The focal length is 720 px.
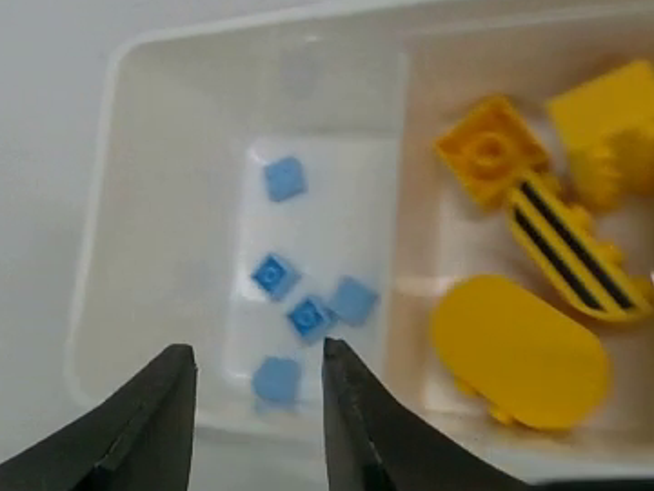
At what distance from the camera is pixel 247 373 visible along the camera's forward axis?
12.75 inches

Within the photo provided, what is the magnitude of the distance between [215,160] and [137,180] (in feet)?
0.179

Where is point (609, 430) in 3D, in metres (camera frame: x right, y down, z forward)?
(0.098, 0.065, 0.254)

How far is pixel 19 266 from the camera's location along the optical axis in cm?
39.7

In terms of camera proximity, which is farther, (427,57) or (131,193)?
(131,193)

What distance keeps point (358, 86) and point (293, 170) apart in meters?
0.059

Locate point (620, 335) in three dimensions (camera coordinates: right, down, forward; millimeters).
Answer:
(104, 32, 261)

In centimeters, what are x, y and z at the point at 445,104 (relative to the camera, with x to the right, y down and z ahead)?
(4.6, -5.5, 28.4)

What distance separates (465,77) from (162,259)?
139 mm

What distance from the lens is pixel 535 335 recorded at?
0.245 metres

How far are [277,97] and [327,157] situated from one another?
4.1 centimetres

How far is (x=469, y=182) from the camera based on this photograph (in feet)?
0.922

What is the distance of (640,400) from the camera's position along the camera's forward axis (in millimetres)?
254

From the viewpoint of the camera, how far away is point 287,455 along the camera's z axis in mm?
310

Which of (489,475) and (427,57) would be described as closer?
(489,475)

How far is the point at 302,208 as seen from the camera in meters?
0.331

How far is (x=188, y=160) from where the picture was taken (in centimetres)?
31.1

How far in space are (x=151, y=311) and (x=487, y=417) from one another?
0.137 m

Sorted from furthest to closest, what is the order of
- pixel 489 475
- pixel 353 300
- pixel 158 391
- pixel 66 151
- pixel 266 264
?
pixel 66 151 > pixel 266 264 > pixel 353 300 > pixel 158 391 > pixel 489 475

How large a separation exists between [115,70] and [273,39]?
0.211ft

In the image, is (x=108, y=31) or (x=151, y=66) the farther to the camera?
(x=108, y=31)

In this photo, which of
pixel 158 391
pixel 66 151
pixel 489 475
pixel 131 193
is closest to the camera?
pixel 489 475

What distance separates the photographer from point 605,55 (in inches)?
9.50
